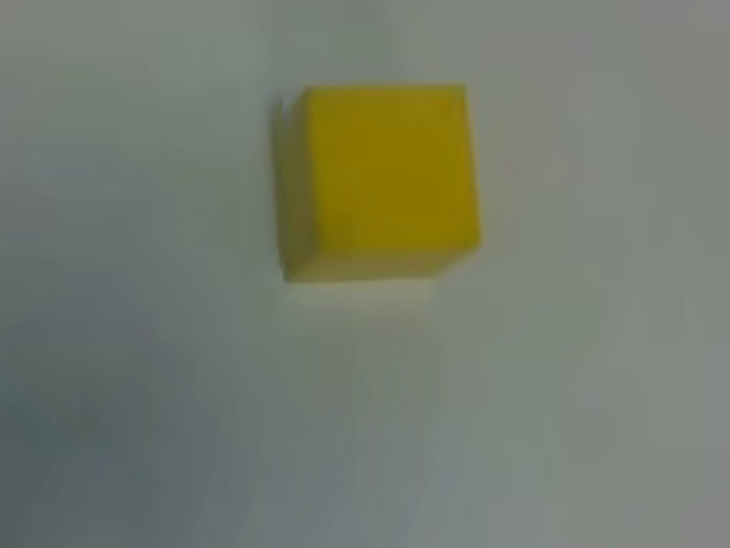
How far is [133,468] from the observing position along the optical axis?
1.170 ft

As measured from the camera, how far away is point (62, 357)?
356 millimetres

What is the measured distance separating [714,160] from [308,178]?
13.2 centimetres

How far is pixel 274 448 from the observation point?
0.37 meters

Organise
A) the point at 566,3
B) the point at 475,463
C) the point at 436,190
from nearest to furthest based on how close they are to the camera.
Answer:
the point at 436,190 → the point at 475,463 → the point at 566,3

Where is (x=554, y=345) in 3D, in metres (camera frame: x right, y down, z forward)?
(0.050, 0.019, 0.396)

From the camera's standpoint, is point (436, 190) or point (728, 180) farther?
point (728, 180)

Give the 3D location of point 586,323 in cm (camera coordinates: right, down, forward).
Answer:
(5.9, 1.3, 40.0)

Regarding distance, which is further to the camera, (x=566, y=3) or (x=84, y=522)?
(x=566, y=3)

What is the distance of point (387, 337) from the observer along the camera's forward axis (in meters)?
0.38

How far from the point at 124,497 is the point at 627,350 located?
0.461 ft

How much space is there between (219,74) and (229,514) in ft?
0.37

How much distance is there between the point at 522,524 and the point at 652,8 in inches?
5.86

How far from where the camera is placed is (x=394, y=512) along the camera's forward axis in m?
0.38

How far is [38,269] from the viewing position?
35.8 cm

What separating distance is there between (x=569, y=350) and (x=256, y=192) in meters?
0.09

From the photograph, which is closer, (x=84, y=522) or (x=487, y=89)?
(x=84, y=522)

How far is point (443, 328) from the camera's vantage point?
0.39 m

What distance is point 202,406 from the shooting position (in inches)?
14.34

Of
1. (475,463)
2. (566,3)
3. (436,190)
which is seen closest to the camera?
(436,190)

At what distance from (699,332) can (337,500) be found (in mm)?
112

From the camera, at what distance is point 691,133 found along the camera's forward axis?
420 mm

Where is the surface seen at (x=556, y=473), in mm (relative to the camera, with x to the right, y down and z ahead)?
(50, 52, 390)
